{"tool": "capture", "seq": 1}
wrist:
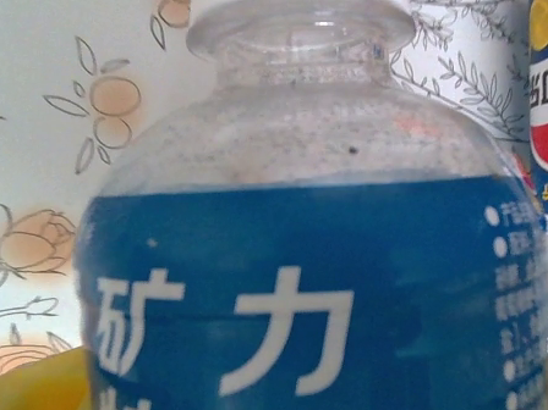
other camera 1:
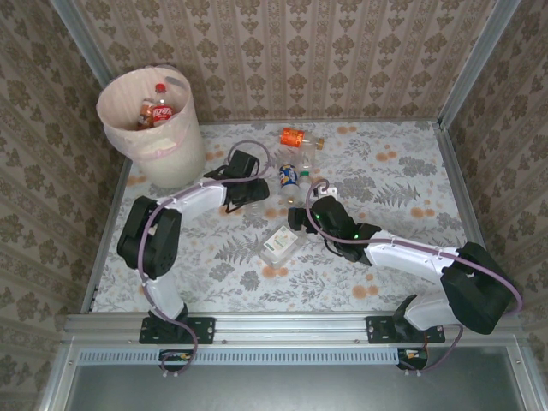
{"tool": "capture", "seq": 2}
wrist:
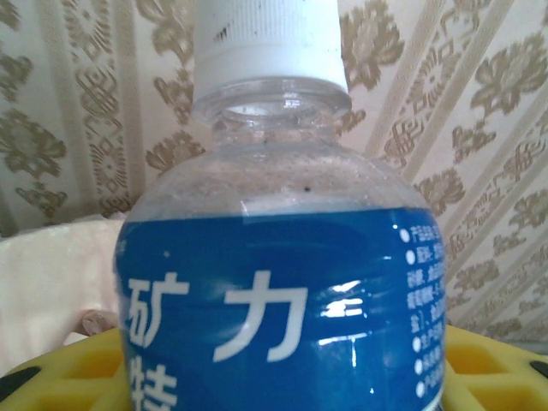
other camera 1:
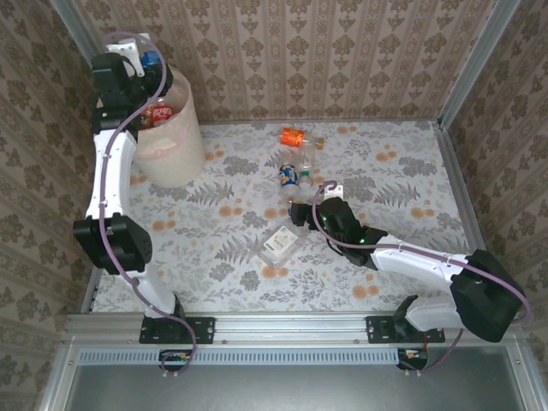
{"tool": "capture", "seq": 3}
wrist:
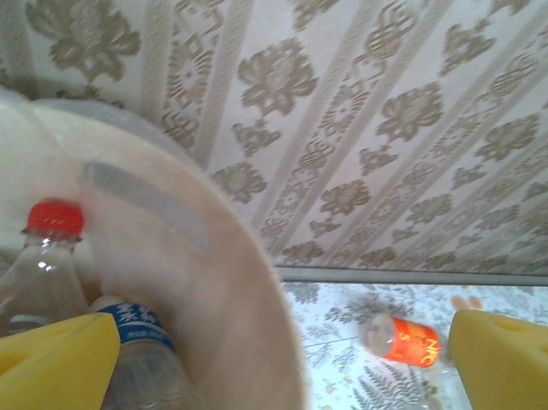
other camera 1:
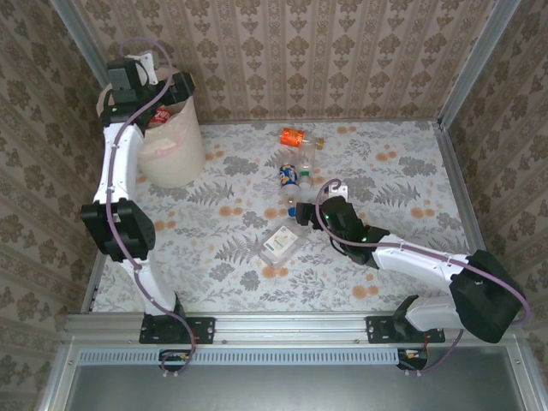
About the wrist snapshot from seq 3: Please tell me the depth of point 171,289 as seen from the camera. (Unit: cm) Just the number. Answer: 24.2
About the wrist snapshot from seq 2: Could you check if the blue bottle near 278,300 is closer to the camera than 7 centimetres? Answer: yes
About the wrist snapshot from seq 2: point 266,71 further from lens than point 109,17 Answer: no
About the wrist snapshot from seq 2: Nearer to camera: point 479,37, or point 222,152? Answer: point 222,152
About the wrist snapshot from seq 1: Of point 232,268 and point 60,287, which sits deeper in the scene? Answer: point 60,287
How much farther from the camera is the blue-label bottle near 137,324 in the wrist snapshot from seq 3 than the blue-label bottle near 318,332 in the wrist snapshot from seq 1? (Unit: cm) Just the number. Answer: 17.7
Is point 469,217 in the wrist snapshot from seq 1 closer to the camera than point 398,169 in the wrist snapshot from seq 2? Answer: yes
